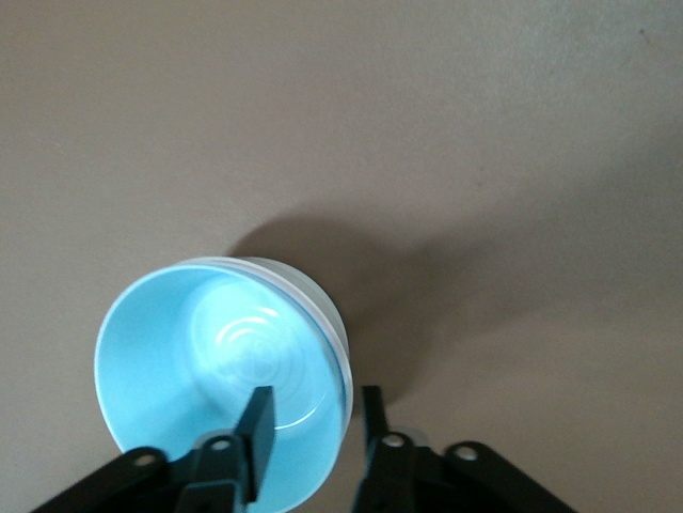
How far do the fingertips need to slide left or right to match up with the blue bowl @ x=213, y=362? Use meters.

0.057 meters to the left

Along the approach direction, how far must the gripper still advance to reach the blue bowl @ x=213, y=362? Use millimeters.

53 millimeters

